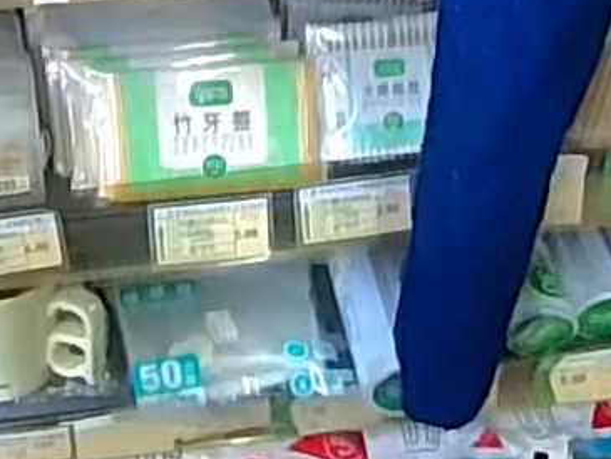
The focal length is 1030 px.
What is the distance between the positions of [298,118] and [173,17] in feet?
0.28

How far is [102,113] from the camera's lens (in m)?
0.51

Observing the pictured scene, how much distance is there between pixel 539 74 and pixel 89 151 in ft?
0.73

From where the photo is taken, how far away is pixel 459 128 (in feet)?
1.47

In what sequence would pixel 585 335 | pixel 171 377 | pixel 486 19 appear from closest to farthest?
pixel 486 19 → pixel 171 377 → pixel 585 335

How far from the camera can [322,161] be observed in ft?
1.75

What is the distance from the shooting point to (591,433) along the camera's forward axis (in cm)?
73.5

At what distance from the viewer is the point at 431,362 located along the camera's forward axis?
0.56 meters

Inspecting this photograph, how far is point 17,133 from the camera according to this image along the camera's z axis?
481 millimetres

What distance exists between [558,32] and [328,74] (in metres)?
0.15

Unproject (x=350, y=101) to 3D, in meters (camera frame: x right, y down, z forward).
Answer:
(0.023, -0.066, 0.533)

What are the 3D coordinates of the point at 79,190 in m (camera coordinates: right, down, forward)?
(-0.115, -0.020, 0.517)

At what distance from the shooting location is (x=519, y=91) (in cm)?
42.5

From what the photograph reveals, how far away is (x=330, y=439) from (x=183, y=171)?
26.8 cm

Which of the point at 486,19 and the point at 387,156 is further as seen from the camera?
the point at 387,156

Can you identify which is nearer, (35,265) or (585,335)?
(35,265)

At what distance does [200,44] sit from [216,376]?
21.2 cm

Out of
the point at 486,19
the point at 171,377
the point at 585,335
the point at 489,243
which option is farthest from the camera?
the point at 585,335

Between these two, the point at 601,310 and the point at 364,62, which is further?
the point at 601,310

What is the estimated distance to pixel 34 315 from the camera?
596 millimetres

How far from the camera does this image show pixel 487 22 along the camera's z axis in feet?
1.33

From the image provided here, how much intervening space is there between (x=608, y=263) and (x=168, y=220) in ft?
1.01

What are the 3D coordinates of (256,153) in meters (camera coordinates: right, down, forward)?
(-0.024, -0.038, 0.521)
